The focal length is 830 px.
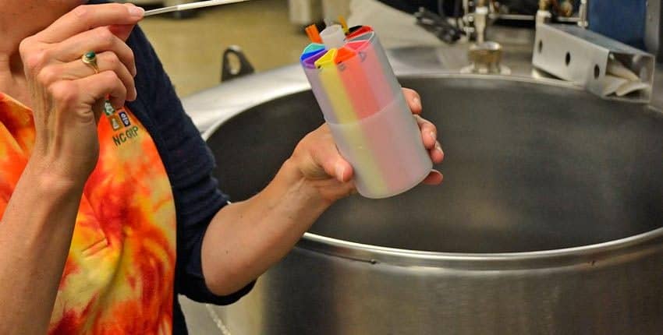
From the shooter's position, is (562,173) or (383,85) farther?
(562,173)

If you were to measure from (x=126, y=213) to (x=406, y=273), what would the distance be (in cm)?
30

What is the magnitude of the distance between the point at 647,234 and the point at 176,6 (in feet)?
1.66

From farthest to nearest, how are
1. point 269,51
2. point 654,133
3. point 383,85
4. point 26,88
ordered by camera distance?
point 269,51
point 654,133
point 26,88
point 383,85

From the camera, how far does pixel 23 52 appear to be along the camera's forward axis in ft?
2.17

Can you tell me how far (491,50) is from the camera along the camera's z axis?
1383 millimetres

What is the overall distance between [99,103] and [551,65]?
887mm

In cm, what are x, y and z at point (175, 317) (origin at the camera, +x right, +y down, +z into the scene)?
(-19, 18, 100)

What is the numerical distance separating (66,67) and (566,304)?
51cm

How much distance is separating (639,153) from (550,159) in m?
0.14

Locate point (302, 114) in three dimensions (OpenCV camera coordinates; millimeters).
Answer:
(-48, -86, 1348)

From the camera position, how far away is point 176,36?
409cm

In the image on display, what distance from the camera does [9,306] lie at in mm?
688

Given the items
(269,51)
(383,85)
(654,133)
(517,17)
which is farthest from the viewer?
(269,51)

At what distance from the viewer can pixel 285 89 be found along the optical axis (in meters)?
1.38

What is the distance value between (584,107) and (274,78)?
52cm

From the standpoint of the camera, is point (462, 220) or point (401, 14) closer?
point (462, 220)

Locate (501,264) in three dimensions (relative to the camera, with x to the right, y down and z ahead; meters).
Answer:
(0.16, 0.09, 0.78)

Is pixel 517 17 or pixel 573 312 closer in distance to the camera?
pixel 573 312

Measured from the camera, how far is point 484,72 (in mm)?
1382

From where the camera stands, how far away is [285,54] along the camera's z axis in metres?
3.63

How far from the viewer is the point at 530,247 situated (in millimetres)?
1313

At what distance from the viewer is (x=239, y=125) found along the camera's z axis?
125cm
